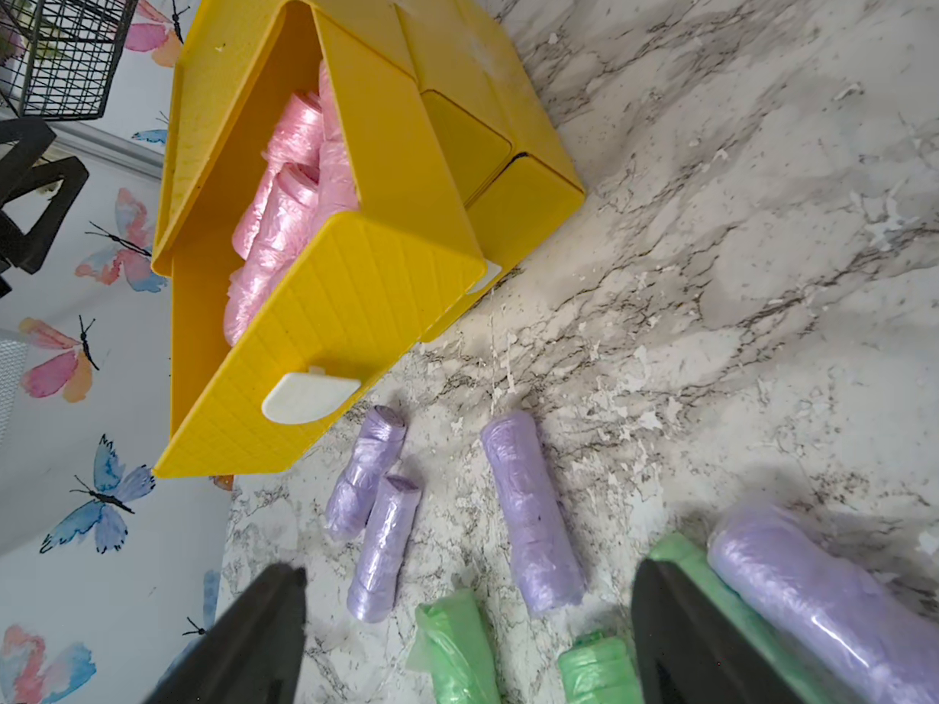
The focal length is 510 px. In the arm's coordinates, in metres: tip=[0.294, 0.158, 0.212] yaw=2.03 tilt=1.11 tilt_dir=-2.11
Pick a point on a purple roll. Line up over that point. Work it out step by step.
Purple roll: at (545, 563)
Going straight down, the gripper lands at: (783, 563)
Gap right in the image ≈ -0.120 m
Gap up in the image ≈ -0.004 m
Image right, in the arm's axes = (cos(yaw), sin(yaw)) = (cos(2.03), sin(2.03)) = (-0.443, 0.896)
Image up, in the arm's axes = (-sin(yaw), cos(yaw)) = (-0.896, -0.443)
Move = gap right * image right + gap up * image up = -0.120 * (-0.443, 0.896) + (-0.004) * (-0.896, -0.443) = (0.057, -0.106) m
Target = tip + move = (0.294, 0.158) + (0.057, -0.106) = (0.351, 0.052) m
Length of the move = sqrt(0.057^2 + (-0.106)^2) = 0.120 m
Lined up before moving (within 0.02 m)? 0.120 >= 0.02, so no
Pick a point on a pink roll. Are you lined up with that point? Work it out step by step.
Pink roll: at (295, 140)
Going straight down, the gripper lands at: (783, 563)
Gap right in the image ≈ -0.149 m
Gap up in the image ≈ 0.195 m
Image right, in the arm's axes = (cos(yaw), sin(yaw)) = (cos(2.03), sin(2.03)) = (-0.443, 0.896)
Image up, in the arm's axes = (-sin(yaw), cos(yaw)) = (-0.896, -0.443)
Move = gap right * image right + gap up * image up = -0.149 * (-0.443, 0.896) + 0.195 * (-0.896, -0.443) = (-0.109, -0.220) m
Target = tip + move = (0.294, 0.158) + (-0.109, -0.220) = (0.185, -0.062) m
Length of the move = sqrt((-0.109)^2 + (-0.220)^2) = 0.246 m
Lined up (within 0.02 m)? 0.246 >= 0.02, so no
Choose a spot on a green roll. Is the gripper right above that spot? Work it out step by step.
Green roll: at (453, 648)
Going straight down, the gripper lands at: (783, 563)
Gap right in the image ≈ -0.192 m
Gap up in the image ≈ -0.052 m
Image right, in the arm's axes = (cos(yaw), sin(yaw)) = (cos(2.03), sin(2.03)) = (-0.443, 0.896)
Image up, in the arm's axes = (-sin(yaw), cos(yaw)) = (-0.896, -0.443)
Move = gap right * image right + gap up * image up = -0.192 * (-0.443, 0.896) + (-0.052) * (-0.896, -0.443) = (0.132, -0.149) m
Target = tip + move = (0.294, 0.158) + (0.132, -0.149) = (0.426, 0.009) m
Length of the move = sqrt(0.132^2 + (-0.149)^2) = 0.199 m
Lined up (within 0.02 m)? 0.199 >= 0.02, so no
